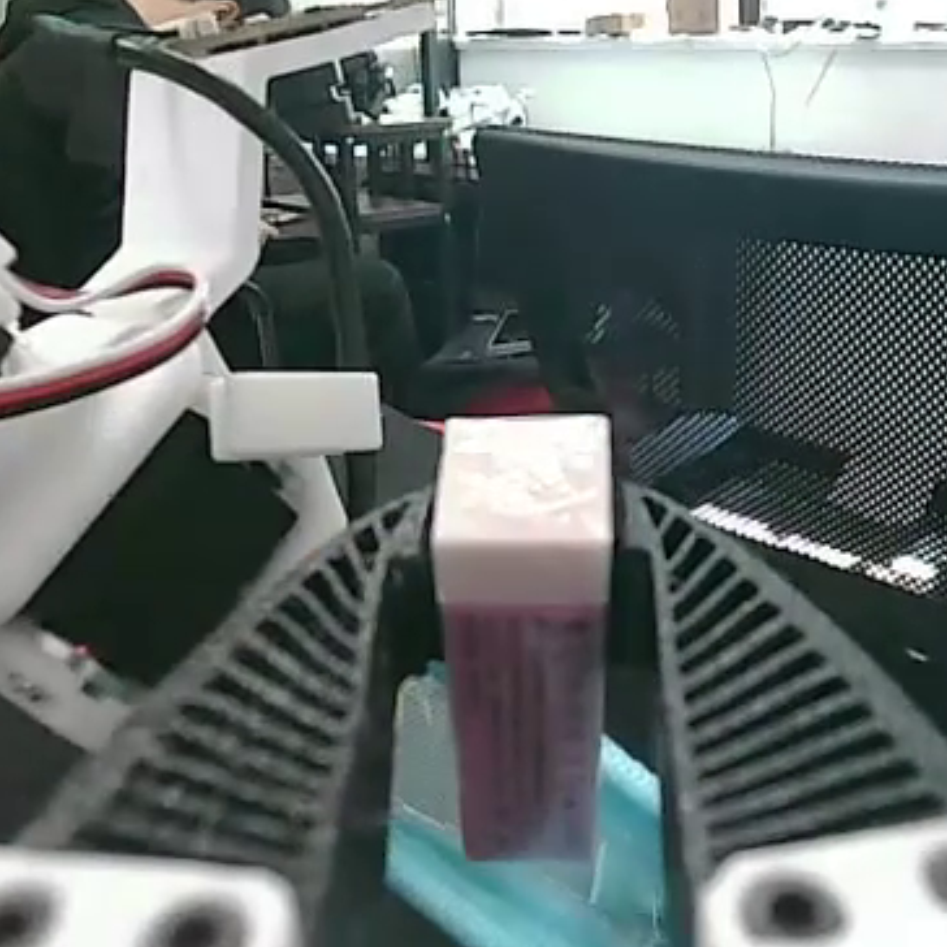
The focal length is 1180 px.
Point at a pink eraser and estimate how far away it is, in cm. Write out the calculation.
Position in the image: (534, 734)
Edge pixels: (446, 638), (602, 638)
Size in pixels = 602 − 446 = 156 px
Real size ≈ 1.5 cm
Depth = focal length × real size / size in pixels = 1180 × 1.5 / 156 = 11.3 cm
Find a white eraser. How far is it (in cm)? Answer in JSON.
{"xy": [545, 563], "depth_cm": 11.2}
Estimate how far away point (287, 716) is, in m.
0.090
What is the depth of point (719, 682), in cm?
9.4
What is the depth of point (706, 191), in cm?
50.8
